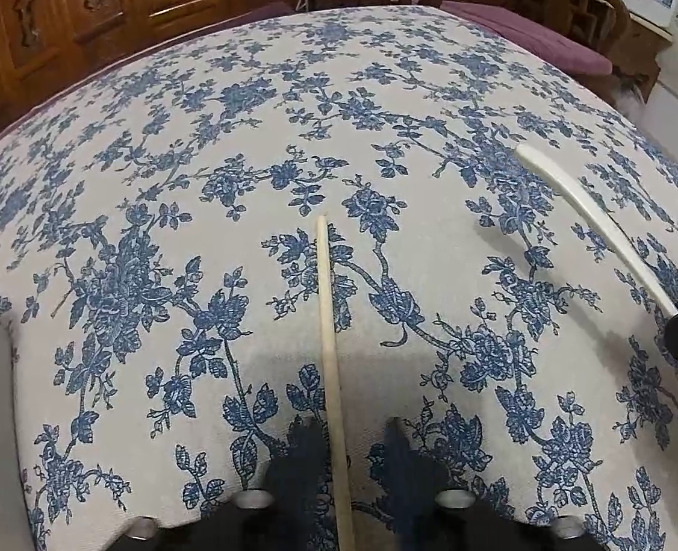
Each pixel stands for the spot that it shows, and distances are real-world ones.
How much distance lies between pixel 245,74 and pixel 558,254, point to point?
30.8 centimeters.
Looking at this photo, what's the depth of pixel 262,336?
14.9 centimeters.
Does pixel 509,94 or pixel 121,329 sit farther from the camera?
Pixel 509,94.
